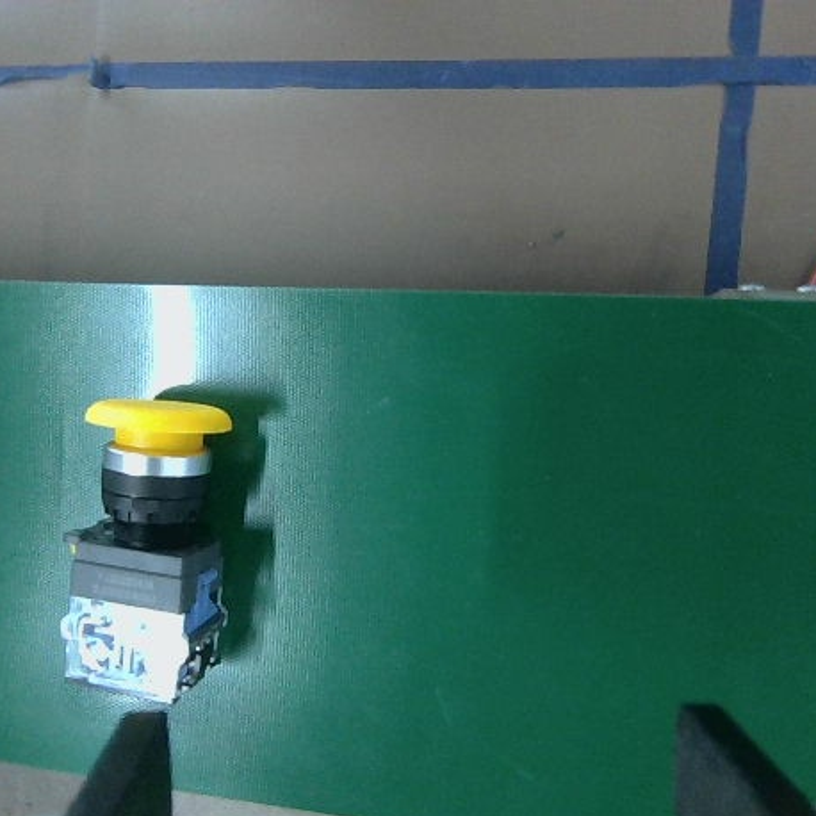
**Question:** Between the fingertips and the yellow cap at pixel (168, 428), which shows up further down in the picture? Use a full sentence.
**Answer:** In the picture, the fingertips appear further down.

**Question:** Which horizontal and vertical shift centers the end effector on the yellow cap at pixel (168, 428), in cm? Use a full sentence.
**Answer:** Aiming the tool tip at the yellow cap at pixel (168, 428) without moving forward requires 6.4 cm to the left and 5.0 cm up.

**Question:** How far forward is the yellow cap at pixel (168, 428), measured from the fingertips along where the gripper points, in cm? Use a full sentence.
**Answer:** To be level with the yellow cap at pixel (168, 428), the gripper must still advance 7.4 cm.

